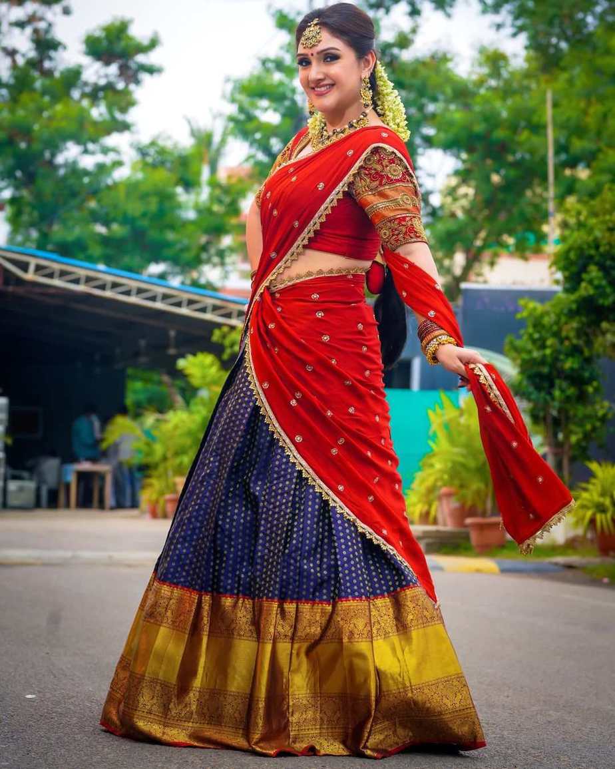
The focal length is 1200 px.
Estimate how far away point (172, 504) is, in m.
17.281
